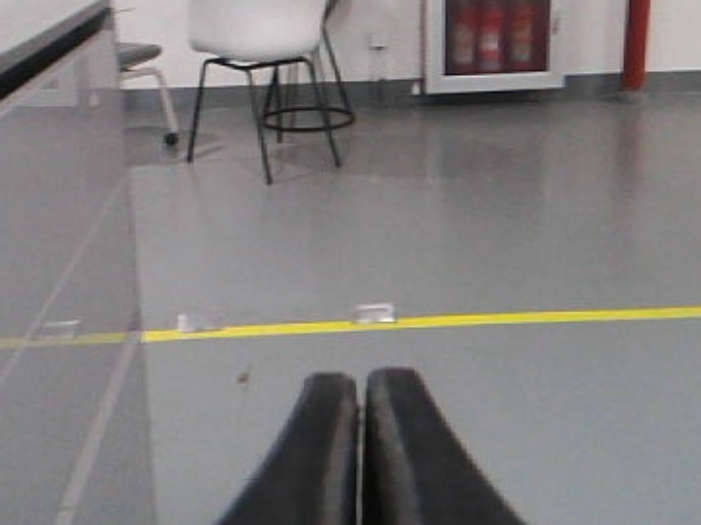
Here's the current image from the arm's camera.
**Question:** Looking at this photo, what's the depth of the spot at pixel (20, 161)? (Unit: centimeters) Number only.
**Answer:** 82.3

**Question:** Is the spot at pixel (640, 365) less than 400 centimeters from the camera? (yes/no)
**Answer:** yes

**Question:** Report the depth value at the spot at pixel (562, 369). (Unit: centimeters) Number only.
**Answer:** 215.0

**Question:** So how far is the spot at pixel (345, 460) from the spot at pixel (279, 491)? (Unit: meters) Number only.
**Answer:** 0.008

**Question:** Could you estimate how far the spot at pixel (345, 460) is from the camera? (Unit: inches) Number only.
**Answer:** 3.7

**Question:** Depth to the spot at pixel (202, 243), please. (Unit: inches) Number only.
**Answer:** 117.1

